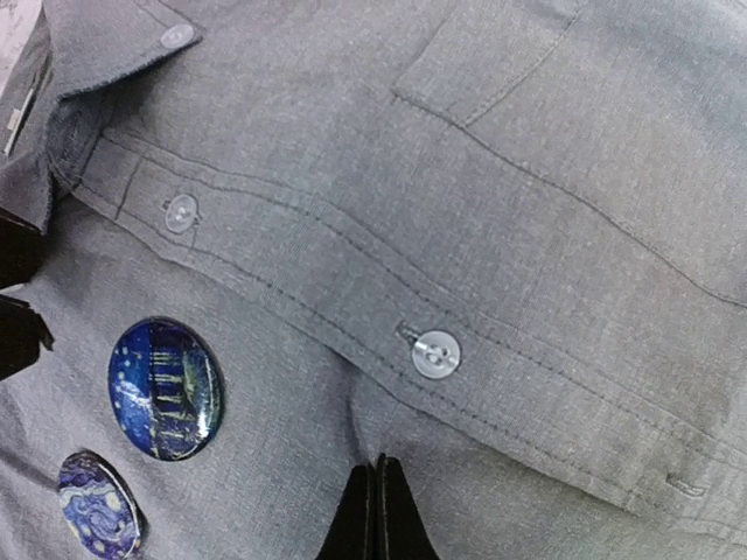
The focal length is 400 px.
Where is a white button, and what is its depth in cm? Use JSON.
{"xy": [437, 352], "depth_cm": 9.4}
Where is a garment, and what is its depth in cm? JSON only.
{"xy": [507, 175], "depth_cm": 10.0}
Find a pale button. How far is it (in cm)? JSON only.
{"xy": [180, 34], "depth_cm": 12.4}
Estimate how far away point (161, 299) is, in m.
0.109
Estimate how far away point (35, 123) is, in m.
0.126
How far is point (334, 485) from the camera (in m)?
0.096
